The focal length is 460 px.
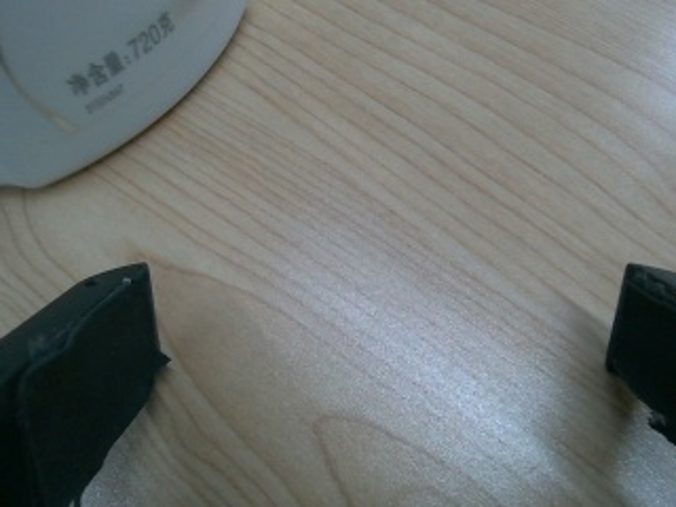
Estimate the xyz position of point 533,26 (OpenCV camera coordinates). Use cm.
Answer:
(6.1, -7.1, 14.2)

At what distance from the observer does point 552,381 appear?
3.70 inches

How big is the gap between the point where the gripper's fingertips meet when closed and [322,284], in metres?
0.016

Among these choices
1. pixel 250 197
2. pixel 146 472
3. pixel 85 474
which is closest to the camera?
pixel 85 474

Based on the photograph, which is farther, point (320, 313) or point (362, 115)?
point (362, 115)

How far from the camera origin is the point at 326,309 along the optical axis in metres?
0.101

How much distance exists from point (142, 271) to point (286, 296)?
0.033 meters

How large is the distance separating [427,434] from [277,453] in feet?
0.096

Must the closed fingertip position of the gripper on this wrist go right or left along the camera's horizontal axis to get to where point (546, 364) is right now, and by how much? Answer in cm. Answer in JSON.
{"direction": "right", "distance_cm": 3.4}

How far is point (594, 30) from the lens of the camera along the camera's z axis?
0.462 feet

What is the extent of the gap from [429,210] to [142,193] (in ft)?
0.236

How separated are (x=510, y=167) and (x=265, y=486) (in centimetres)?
9.3

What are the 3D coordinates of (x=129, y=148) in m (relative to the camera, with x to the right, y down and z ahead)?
(-0.055, -0.028, 0.122)

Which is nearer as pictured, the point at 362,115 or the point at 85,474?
the point at 85,474

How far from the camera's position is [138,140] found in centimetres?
12.3

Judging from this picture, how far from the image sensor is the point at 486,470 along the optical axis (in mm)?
87

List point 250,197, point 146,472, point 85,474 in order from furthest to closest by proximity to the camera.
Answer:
point 250,197 → point 146,472 → point 85,474

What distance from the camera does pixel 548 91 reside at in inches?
5.10

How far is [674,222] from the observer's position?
0.361ft

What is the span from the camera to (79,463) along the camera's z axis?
0.208 feet

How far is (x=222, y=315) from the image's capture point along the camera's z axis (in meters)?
0.101

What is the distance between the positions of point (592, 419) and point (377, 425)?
43mm

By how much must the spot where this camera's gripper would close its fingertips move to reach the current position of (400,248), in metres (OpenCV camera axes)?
(0.005, -0.008, -0.004)

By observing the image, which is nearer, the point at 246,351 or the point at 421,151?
the point at 246,351

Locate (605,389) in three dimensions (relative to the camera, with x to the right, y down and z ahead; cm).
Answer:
(5.5, 2.8, 9.3)

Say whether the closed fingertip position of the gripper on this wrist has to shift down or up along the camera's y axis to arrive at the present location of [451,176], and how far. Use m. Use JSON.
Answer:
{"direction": "up", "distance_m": 0.026}

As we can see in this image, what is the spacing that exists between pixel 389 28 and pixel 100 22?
8.2 cm
